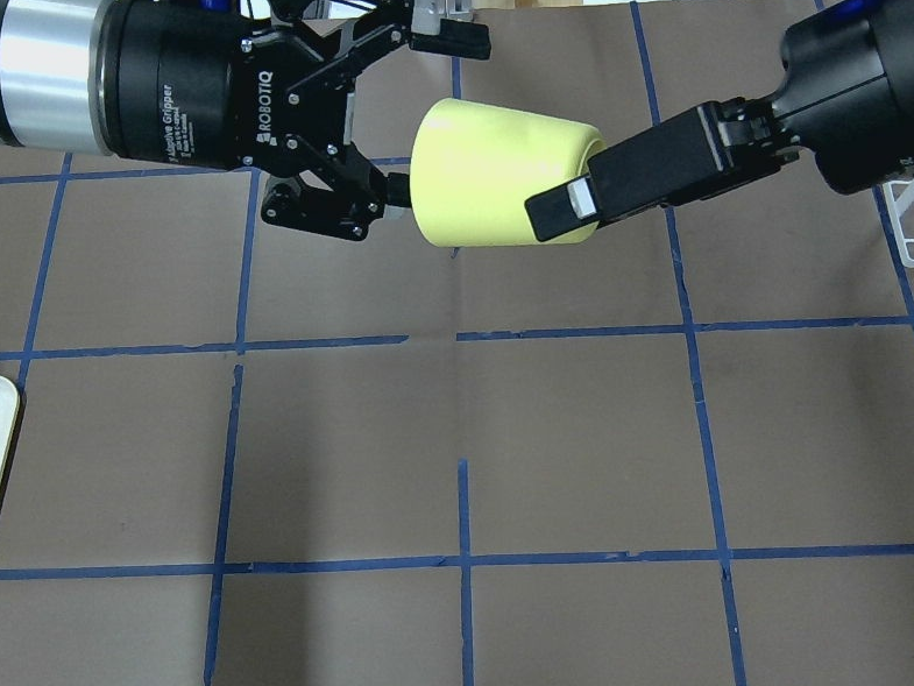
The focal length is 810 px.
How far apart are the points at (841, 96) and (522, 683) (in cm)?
59.2
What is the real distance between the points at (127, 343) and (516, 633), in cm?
52.1
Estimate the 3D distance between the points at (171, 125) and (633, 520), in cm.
58.9
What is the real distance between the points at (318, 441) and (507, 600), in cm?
24.7
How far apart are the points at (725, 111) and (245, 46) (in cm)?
21.4
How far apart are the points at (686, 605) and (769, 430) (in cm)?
19.9
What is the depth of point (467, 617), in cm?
76.6
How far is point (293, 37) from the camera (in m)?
0.37
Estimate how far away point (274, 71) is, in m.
0.38
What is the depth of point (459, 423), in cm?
84.1
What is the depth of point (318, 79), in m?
0.38
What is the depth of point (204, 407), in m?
0.87
